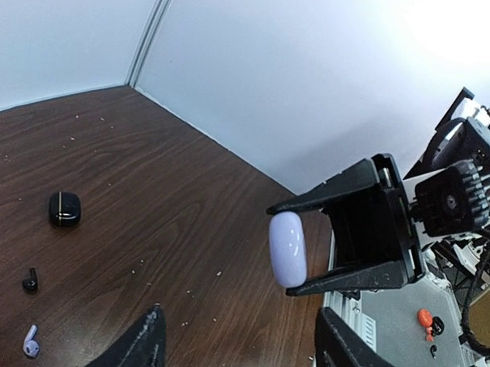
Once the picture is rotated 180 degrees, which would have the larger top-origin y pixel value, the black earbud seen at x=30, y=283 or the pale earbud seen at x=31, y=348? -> the black earbud
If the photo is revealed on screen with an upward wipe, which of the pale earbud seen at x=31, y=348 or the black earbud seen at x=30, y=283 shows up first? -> the pale earbud
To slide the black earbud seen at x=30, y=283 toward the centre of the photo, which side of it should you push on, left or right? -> left
